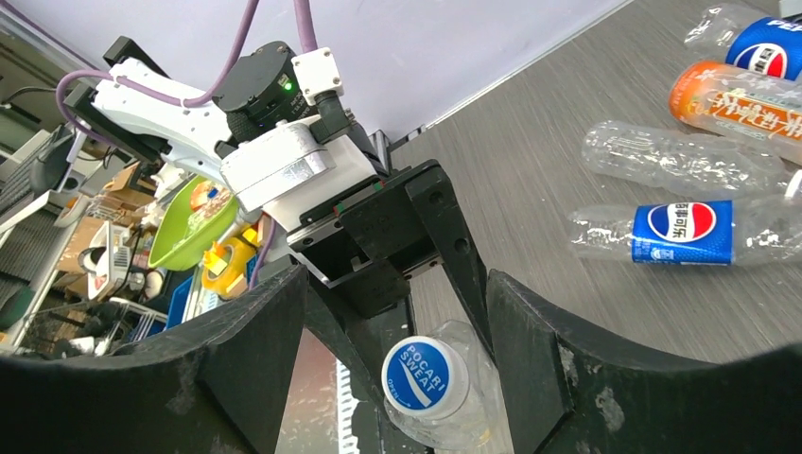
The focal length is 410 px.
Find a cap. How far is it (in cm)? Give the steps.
Location: (425, 369)
Opposite edges: (382, 367), (468, 389)
Apparent size = √((468 - 382)² + (389 - 367)²) = 89 px
Actual size ≈ 3.4 cm
Distance from the camera = focal length · actual size / apparent size = 410 · 3.4 / 89 = 15.7 cm
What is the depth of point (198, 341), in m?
0.078
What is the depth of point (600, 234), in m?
0.417
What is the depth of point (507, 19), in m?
0.704
